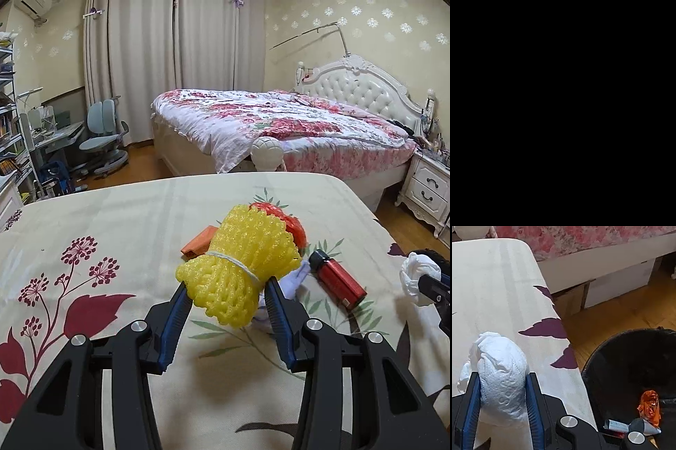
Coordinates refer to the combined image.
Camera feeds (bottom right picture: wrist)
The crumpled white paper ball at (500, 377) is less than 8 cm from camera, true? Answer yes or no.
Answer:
No.
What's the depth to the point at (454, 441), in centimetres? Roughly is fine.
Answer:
Around 7 cm.
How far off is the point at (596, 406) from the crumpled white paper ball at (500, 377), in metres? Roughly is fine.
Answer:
Around 0.21 m.
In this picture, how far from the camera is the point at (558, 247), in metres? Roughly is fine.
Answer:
Around 0.77 m.
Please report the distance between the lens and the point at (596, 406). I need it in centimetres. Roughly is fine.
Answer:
Around 29 cm.
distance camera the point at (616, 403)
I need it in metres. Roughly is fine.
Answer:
Around 0.35 m.
